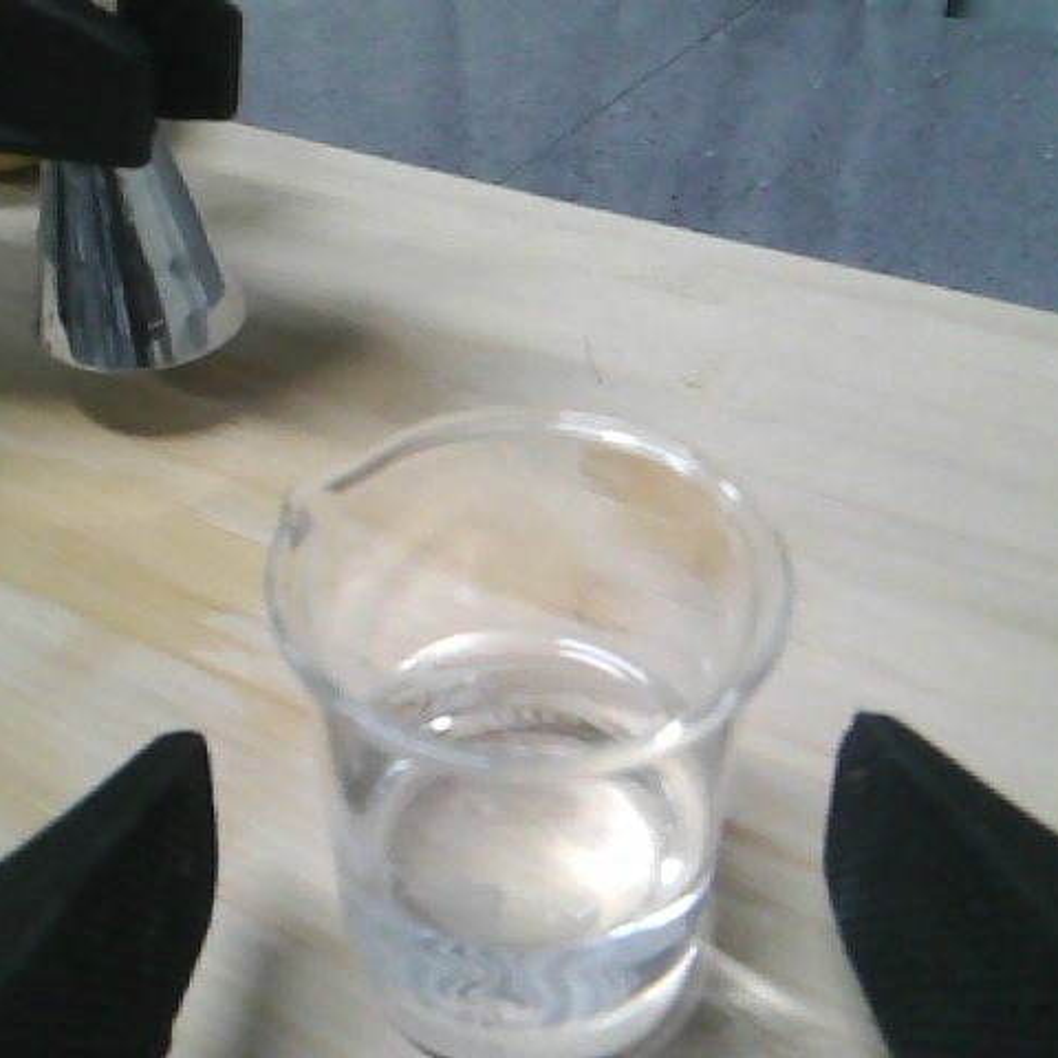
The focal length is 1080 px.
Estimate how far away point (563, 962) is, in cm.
13.3
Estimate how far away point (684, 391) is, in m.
0.235
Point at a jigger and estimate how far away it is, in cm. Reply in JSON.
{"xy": [139, 296], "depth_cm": 20.6}
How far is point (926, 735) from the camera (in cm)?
16.3
